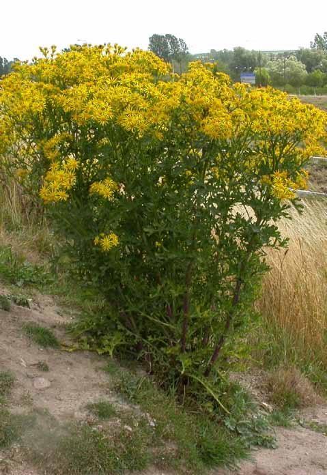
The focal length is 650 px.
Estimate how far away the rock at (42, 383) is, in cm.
374.0
